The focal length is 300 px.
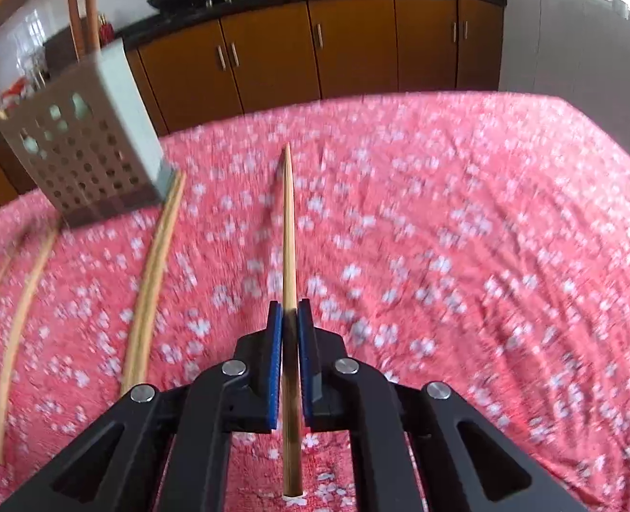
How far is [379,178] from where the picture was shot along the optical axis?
23.2 cm

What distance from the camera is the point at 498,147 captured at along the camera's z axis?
253 millimetres

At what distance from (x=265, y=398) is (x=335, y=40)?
56.66 inches

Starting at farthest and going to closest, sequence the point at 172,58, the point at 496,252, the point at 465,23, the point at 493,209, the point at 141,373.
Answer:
the point at 465,23
the point at 172,58
the point at 493,209
the point at 496,252
the point at 141,373

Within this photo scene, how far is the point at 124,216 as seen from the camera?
23.7 centimetres

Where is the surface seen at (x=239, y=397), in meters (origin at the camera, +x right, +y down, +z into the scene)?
(-0.019, 0.038, 0.070)

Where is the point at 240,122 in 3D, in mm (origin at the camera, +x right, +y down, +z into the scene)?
(-88, -161, 324)

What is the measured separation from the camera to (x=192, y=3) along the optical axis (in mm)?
944

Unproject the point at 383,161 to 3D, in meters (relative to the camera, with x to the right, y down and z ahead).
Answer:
(0.061, -0.082, 0.247)

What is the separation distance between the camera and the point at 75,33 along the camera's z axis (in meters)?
0.101

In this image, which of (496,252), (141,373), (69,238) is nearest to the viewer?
(141,373)

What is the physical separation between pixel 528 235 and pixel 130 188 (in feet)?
1.074

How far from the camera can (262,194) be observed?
9.12 inches

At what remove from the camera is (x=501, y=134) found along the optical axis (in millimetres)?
271

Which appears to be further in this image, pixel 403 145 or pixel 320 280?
pixel 403 145

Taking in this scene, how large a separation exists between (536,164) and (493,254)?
0.156 m

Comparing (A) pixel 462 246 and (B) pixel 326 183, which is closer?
(A) pixel 462 246

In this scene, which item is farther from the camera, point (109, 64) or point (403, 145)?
point (403, 145)

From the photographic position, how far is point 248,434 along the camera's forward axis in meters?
0.121

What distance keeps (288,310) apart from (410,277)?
0.080 metres

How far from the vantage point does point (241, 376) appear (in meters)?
0.074

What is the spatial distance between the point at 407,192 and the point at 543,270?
0.121 metres

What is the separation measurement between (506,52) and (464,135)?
171.9 cm
